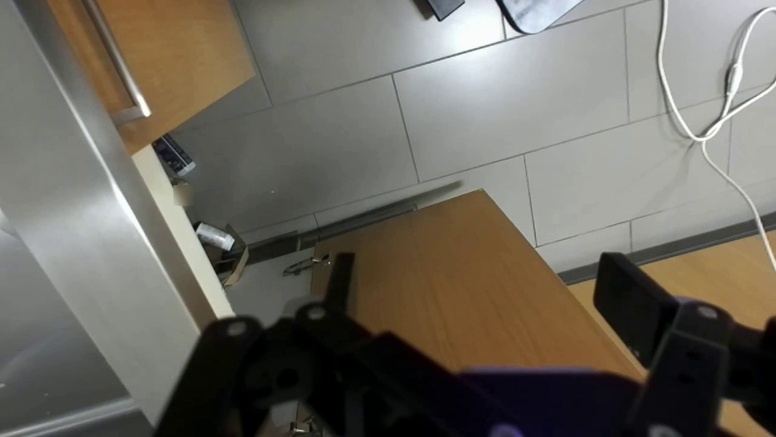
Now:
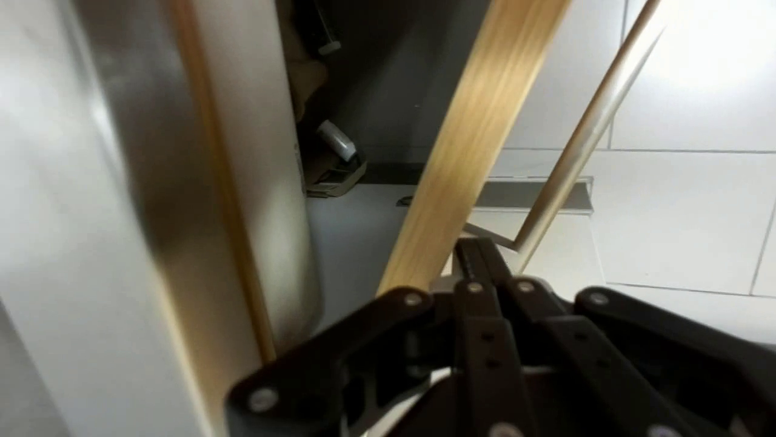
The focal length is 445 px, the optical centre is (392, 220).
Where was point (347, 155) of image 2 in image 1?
[227, 246]
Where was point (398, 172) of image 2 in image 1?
[277, 246]
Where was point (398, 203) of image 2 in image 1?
[284, 273]
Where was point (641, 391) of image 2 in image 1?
on the gripper
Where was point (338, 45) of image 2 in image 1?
[193, 165]
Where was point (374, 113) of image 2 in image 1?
[240, 206]
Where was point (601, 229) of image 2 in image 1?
hidden
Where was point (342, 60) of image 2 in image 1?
[199, 174]
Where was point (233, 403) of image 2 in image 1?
on the gripper
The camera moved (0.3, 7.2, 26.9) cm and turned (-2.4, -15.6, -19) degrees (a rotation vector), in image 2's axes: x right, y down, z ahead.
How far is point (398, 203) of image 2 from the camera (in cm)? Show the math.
In image 1: (284, 273)
Lens distortion: small
Corrected for the turn = (284, 273) rotated by (2.4, 15.6, 19) degrees = (397, 236)
Shift in y = 236 - 203 = 33 px
Pixels from centre = 236 - 220 = 16 px
Depth = (focal length * move down - pixels from centre * move ahead) / shift = (445 * 7.2 - 16 * 26.9) / 33 = (3204 - 430.4) / 33 = 2773.6 / 33 = 84.0 cm
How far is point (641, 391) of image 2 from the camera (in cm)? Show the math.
In image 1: it moves with the camera, so can't triangulate
Estimated depth: about 7.8 cm
